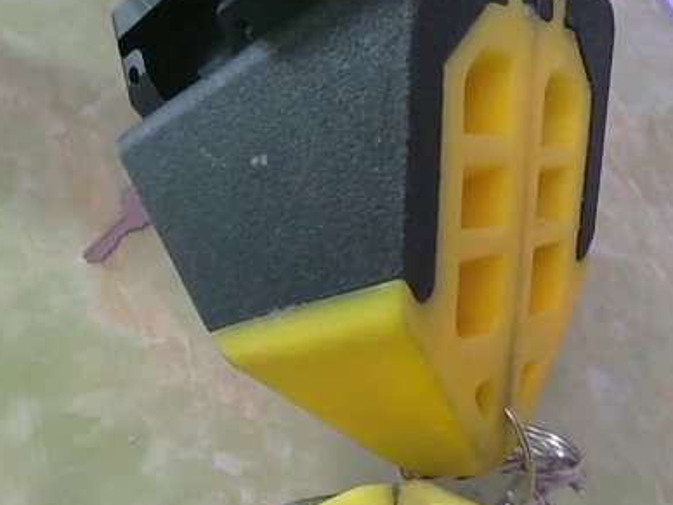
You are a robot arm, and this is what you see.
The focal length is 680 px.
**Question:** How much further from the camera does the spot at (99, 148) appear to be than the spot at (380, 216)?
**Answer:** Roughly 25.6 cm.

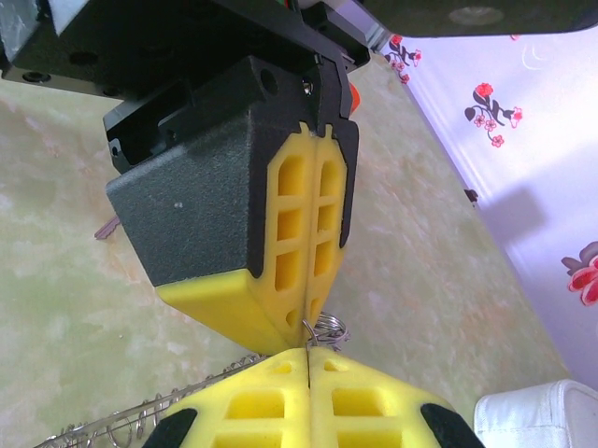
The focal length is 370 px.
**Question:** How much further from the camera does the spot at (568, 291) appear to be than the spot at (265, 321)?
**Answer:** Roughly 44.0 cm.

